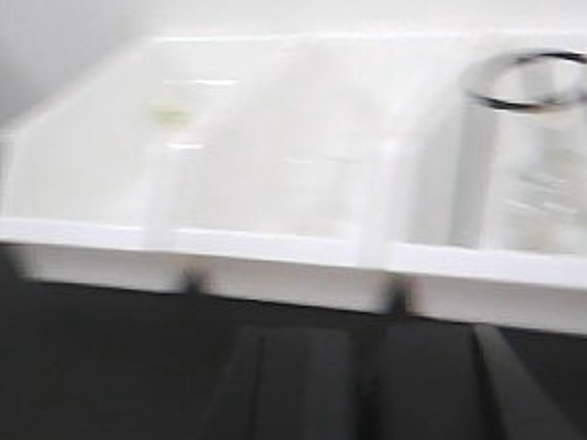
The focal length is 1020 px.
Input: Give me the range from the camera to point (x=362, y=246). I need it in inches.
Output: 24.1 inches
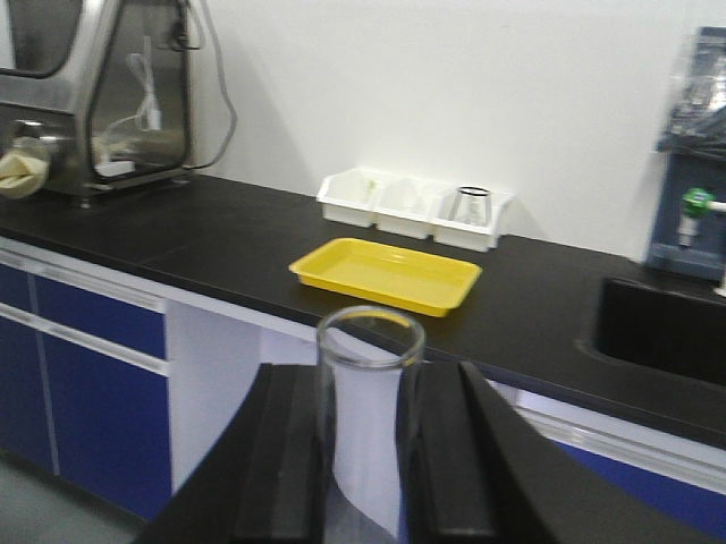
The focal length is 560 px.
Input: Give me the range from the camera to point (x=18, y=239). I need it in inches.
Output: 49.1 inches
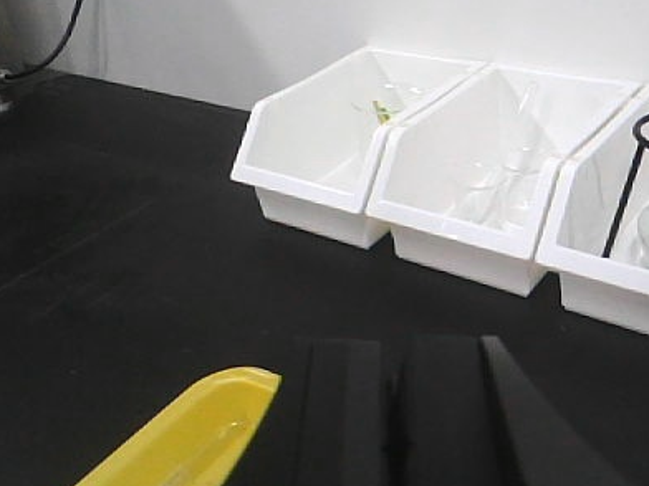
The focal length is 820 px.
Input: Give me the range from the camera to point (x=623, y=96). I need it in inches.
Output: 27.8 inches
